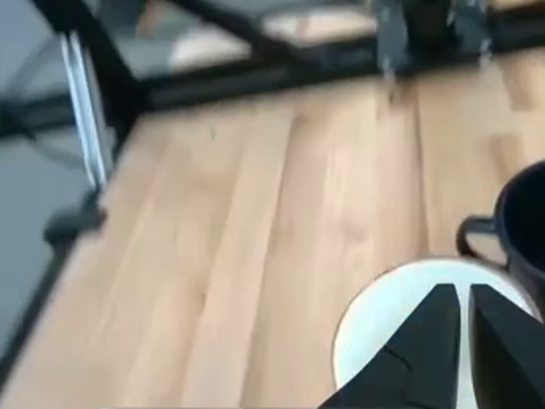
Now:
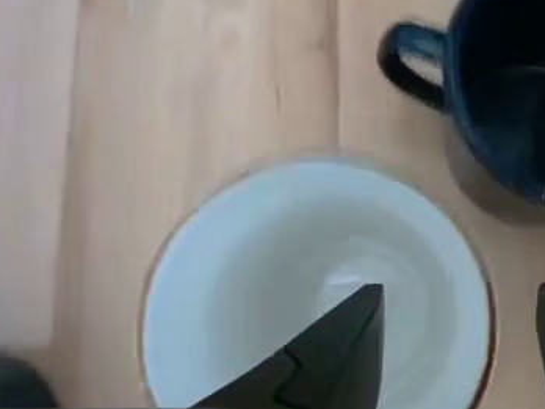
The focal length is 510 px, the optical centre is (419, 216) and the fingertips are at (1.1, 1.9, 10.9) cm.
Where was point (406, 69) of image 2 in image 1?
[474, 249]
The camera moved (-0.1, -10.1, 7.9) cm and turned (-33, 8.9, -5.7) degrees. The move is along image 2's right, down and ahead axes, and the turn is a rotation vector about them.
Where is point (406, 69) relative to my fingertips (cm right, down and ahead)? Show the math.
Match in image 1: (474, 249)
Lens distortion: small
With the camera's turn undone = (474, 249) rotated by (33, -8.9, 5.7) degrees = (407, -68)
Parallax in y = -68 - 69 = -137 px
Pixels from centre = -68 - 216 = -284 px
Depth = (focal length × move down - pixels from centre × move ahead) / parallax = (510 × (-10.1) - (-284) × 7.9) / (-137) = (-5151 - (-2243.6)) / (-137) = -2907.4 / (-137) = 21.2 cm
Right of the camera = (x - centre x) × depth / focal length = (406 - 419) × 21.2 / 510 = -0.5 cm
Down from the camera = (y - centre y) × depth / focal length = (69 - 216) × 21.2 / 510 = -6.1 cm
Offset = (right, down, depth) - fingertips = (-0.5, -6.1, 21.2) - (1.1, 1.9, 10.9) = (-1.6, -8.0, 10.3) cm
Is that point where the fingertips would close? no
